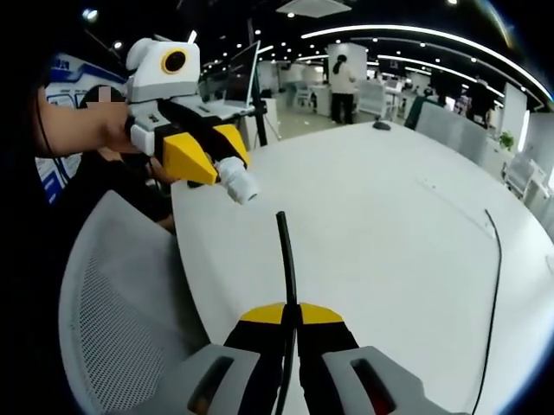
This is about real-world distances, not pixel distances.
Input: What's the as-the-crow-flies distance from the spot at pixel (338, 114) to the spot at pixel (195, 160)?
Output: 152.5 in
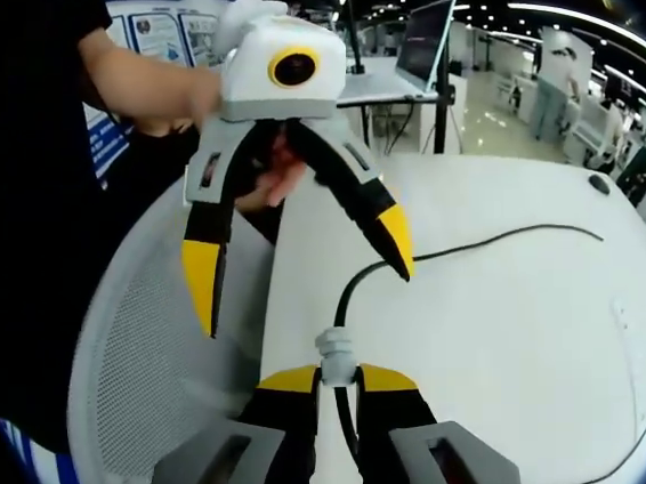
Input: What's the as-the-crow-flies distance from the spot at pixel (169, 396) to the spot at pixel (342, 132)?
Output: 12.2 in
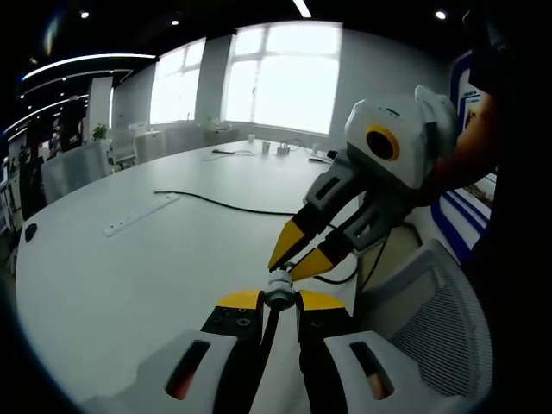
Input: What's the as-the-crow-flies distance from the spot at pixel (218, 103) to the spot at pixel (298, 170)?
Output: 101.9 in
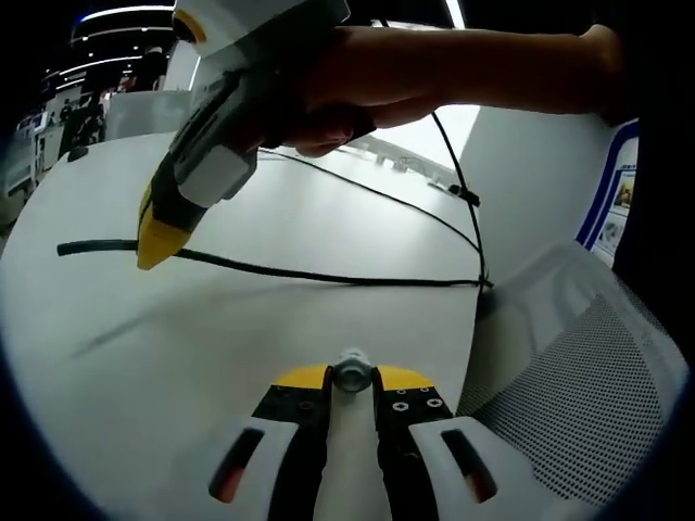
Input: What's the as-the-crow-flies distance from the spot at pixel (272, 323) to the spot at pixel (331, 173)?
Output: 21.4 in
